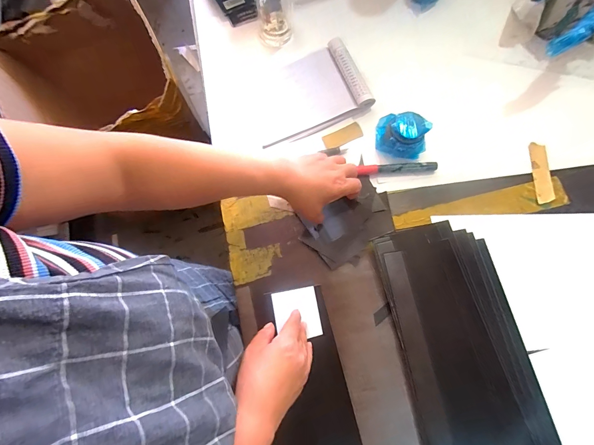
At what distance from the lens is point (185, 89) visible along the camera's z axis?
0.638 meters

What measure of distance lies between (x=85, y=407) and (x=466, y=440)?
561mm

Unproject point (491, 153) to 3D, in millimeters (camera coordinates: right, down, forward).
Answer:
(336, -119, 539)

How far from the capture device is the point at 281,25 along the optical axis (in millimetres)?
598

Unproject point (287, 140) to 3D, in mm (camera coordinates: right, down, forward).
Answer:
(-17, -144, 549)

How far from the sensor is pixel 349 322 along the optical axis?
469 mm

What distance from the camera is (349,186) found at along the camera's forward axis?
0.452m

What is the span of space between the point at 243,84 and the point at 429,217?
41.7 centimetres

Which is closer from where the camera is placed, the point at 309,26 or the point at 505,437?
the point at 505,437

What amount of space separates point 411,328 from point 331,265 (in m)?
0.147

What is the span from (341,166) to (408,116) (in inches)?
5.75

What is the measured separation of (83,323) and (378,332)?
39.1 cm

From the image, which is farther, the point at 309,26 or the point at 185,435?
the point at 309,26

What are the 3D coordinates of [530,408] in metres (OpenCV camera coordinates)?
(0.340, 0.272, 0.455)

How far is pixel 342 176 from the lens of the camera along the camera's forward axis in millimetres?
448

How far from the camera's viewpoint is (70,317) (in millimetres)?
173

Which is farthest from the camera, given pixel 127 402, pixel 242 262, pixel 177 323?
pixel 242 262

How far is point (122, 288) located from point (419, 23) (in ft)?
2.256

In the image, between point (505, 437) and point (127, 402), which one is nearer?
point (127, 402)

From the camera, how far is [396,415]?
1.456ft

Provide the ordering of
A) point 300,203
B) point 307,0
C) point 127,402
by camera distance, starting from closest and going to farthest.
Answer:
point 127,402
point 300,203
point 307,0

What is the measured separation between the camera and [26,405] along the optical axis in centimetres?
14.7

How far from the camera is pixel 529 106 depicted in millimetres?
562
